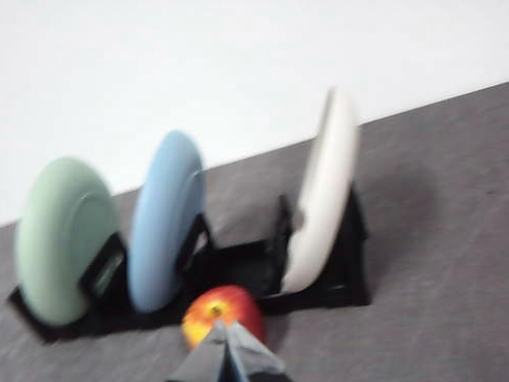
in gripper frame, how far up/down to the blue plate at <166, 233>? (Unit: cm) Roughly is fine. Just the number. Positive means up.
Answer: -7
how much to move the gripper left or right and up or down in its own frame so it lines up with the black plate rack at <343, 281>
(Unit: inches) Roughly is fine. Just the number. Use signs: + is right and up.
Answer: 4, -5
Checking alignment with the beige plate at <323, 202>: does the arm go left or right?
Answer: right
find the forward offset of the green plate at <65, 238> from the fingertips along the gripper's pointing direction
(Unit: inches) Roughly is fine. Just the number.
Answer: 13
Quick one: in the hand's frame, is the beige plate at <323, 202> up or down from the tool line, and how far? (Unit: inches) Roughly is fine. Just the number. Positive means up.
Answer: -1
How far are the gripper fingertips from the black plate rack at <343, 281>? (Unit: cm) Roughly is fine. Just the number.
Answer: 32
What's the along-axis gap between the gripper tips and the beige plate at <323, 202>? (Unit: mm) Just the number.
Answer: 222
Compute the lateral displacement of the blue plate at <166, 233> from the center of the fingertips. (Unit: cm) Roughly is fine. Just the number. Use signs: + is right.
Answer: -5
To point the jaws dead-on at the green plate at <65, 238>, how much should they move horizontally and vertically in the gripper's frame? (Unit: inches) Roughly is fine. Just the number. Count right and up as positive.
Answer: -6, -4
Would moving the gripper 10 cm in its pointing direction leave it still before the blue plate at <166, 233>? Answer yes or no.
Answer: yes
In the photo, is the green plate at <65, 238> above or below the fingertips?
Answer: above
